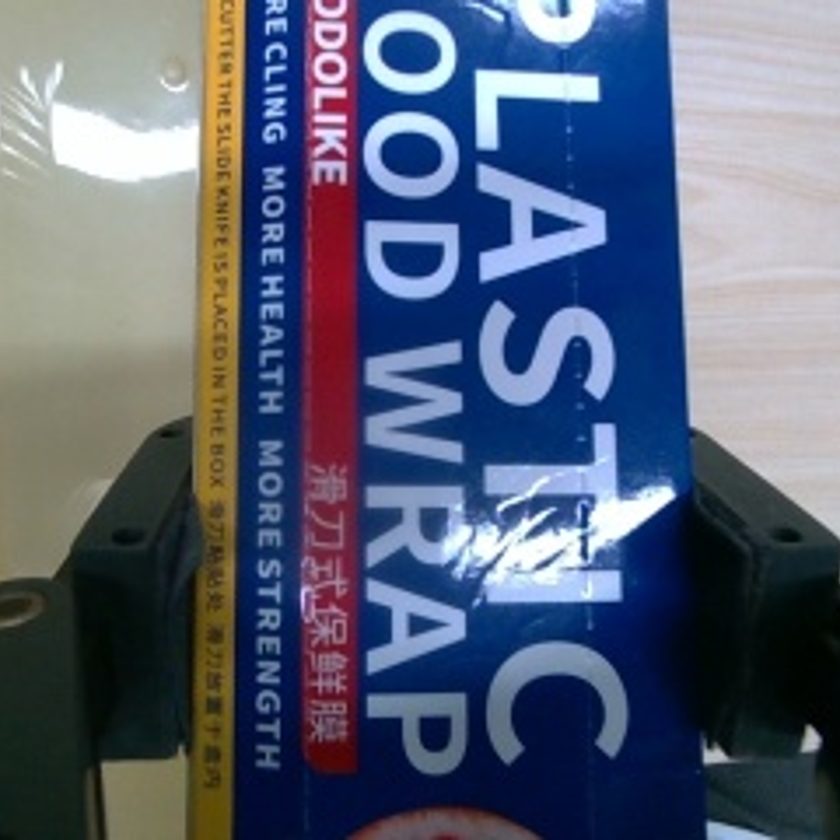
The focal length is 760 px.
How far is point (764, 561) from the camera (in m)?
0.071
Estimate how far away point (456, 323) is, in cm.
8.3
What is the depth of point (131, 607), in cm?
7.0
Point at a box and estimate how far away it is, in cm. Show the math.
Location: (442, 645)
Edges: (197, 420), (684, 420)
Apparent size = 684 - 197 = 487 px
Actual size ≈ 5.3 cm
Depth = focal length · actual size / apparent size = 760 · 5.3 / 487 = 8.3 cm
